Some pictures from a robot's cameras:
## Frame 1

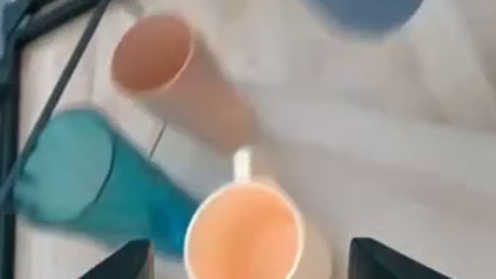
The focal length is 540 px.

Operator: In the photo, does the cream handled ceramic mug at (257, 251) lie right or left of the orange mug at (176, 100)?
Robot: right
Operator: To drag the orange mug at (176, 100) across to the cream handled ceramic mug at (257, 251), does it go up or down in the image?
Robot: down
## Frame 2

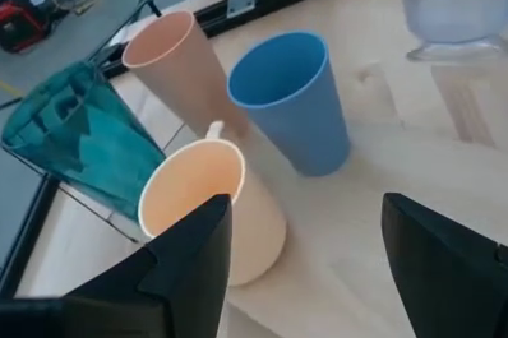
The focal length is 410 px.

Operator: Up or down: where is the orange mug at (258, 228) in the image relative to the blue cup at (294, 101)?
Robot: down
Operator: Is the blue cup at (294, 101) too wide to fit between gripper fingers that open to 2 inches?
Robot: yes
